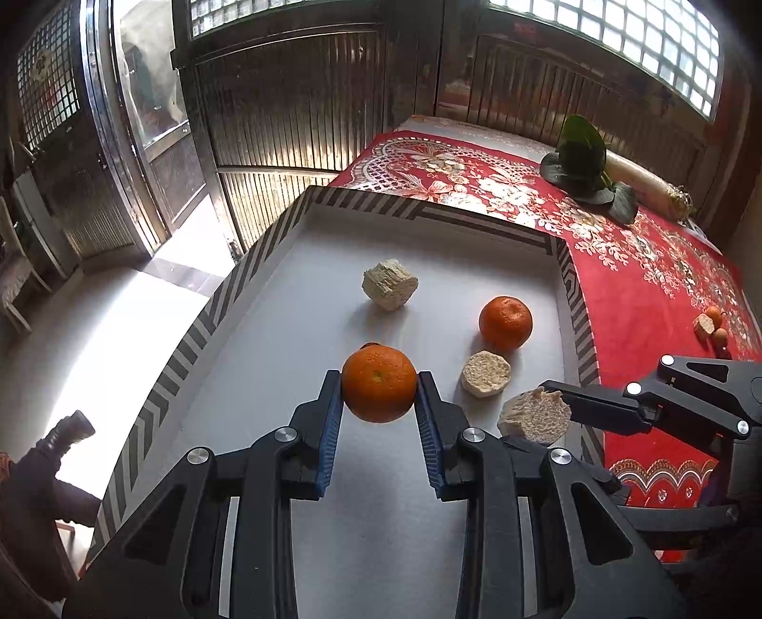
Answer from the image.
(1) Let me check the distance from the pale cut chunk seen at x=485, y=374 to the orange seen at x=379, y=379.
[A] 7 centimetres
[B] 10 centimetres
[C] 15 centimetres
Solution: A
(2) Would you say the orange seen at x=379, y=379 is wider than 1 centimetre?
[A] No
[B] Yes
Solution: B
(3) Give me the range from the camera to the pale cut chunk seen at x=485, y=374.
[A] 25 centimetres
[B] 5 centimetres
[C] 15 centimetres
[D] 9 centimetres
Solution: C
